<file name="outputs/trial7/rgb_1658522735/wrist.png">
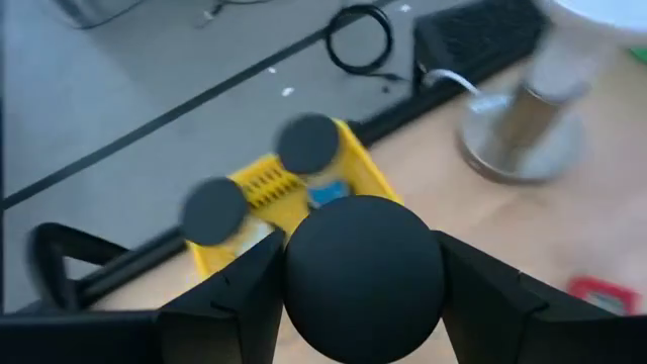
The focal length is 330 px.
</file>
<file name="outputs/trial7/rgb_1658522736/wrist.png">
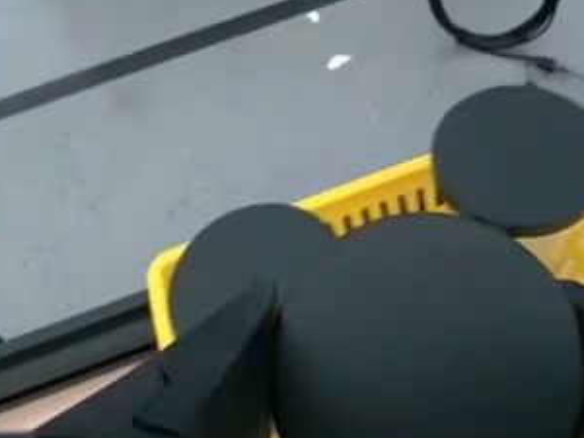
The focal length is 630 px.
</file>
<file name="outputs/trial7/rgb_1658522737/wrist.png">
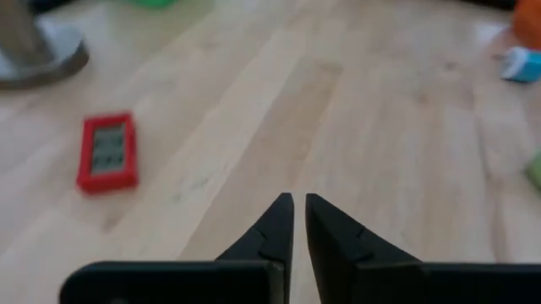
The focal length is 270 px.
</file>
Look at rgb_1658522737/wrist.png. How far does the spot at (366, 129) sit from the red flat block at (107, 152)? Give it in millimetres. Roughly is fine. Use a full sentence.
The 3D distance between the red flat block at (107, 152) and the spot at (366, 129) comes to 205 mm.
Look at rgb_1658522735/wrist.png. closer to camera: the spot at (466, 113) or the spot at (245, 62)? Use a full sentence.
Between the spot at (245, 62) and the spot at (466, 113), the nearer to the camera turns out to be the spot at (466, 113).
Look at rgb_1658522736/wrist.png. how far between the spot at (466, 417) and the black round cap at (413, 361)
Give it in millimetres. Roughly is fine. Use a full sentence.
The estimated distance from the black round cap at (413, 361) to the spot at (466, 417) is 10 mm.
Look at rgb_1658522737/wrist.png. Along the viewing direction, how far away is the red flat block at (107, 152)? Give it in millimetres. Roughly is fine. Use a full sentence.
The range from the camera to the red flat block at (107, 152) is 190 mm.
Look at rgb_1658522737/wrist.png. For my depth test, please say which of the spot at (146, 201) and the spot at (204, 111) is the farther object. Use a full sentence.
Out of the spot at (146, 201) and the spot at (204, 111), the one further from the camera is the spot at (204, 111).
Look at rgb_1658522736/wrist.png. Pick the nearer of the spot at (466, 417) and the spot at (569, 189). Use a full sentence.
Between the spot at (466, 417) and the spot at (569, 189), the one that comes first in depth is the spot at (466, 417).
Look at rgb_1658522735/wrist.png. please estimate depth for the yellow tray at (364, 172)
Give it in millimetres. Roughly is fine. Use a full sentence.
The distance from the camera to the yellow tray at (364, 172) is 262 mm.
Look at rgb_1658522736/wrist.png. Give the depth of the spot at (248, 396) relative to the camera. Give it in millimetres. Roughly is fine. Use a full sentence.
The spot at (248, 396) lies at roughly 83 mm from the camera.
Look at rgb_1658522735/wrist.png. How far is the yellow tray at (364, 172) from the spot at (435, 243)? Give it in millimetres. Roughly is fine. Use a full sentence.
The distance separating the yellow tray at (364, 172) and the spot at (435, 243) is roughly 176 mm.
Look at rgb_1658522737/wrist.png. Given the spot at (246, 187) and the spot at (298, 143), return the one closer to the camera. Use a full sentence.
Between the spot at (246, 187) and the spot at (298, 143), the lens is nearest to the spot at (246, 187).
